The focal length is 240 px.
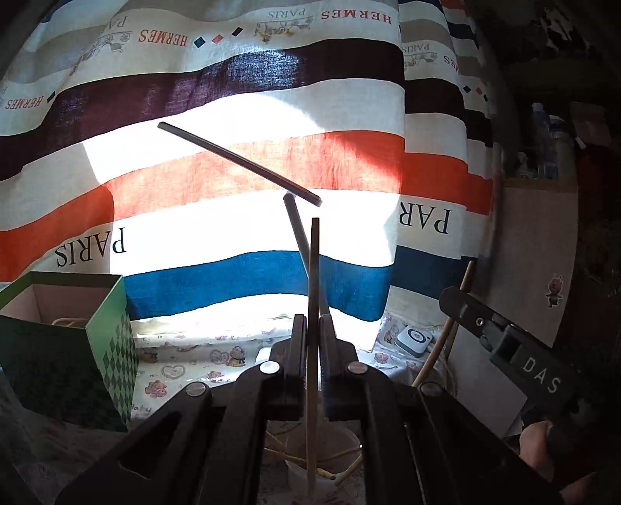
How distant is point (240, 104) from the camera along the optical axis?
0.771 feet

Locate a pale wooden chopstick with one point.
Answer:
(313, 272)

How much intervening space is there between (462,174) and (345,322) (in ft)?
0.869

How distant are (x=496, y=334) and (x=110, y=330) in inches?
11.75

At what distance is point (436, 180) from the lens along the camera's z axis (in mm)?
284

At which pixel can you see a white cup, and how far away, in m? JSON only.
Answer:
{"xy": [345, 439], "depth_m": 0.253}

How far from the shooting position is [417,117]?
10.97 inches

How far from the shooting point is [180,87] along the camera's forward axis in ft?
0.729

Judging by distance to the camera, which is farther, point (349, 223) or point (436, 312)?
point (436, 312)

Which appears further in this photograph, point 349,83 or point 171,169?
point 171,169

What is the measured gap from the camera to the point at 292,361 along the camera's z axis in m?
0.082

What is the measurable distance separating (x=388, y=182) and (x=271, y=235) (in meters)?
0.156

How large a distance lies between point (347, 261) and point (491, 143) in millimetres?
356

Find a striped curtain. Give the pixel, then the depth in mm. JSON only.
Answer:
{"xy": [194, 97], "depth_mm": 232}

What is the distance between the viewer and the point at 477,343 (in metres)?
0.338

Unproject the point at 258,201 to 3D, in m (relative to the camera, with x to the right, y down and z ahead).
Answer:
(-0.062, -0.071, 0.280)

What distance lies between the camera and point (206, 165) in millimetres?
256

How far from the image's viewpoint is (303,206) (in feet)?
0.831

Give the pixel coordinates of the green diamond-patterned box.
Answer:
[108,350]

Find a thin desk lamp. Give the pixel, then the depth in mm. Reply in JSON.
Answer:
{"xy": [240, 163], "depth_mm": 233}

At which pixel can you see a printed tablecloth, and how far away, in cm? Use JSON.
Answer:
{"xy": [217, 350], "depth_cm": 31.2}

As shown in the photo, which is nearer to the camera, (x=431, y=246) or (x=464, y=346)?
(x=431, y=246)

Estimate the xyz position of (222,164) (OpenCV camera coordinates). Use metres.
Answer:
(-0.104, -0.114, 0.257)
